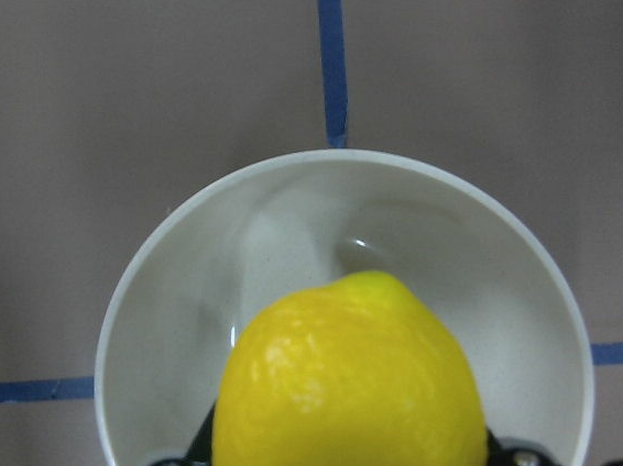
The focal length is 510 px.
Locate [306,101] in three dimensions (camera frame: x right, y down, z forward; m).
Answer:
(-0.002, -0.056, 0.215)

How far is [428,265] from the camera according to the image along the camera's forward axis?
0.721 ft

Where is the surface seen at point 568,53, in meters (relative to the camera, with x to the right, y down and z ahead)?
(0.105, -0.074, 0.209)

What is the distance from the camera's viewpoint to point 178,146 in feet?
0.717

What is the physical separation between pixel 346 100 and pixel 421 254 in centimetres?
7.3

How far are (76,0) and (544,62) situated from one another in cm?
19.9

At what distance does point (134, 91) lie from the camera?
0.712ft

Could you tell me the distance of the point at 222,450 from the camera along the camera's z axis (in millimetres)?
119

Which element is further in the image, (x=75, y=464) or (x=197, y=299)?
(x=75, y=464)

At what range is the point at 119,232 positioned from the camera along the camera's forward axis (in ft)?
0.734

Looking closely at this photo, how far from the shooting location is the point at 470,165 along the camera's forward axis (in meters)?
0.215

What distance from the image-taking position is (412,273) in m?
0.220

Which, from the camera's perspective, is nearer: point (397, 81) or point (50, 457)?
point (397, 81)

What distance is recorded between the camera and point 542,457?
0.114m

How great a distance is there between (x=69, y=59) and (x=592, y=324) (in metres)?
0.253

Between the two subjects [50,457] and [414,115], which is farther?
[50,457]

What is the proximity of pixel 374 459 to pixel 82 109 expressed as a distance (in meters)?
0.186

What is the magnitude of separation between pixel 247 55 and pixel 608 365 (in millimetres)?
204

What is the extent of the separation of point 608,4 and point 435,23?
7.0 cm

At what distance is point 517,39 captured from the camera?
0.209 meters

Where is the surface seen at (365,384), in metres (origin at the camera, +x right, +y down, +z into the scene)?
(0.013, 0.036, 0.121)
